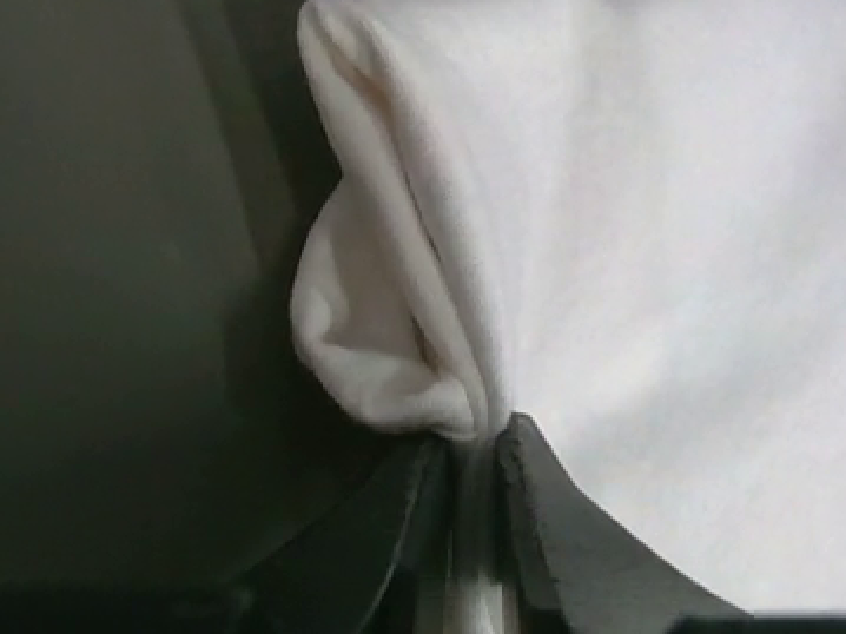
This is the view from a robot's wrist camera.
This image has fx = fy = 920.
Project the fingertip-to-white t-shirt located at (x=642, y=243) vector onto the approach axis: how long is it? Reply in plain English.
Estimated 4.5 centimetres.

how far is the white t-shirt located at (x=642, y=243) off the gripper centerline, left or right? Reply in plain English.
3.3 centimetres to the right.

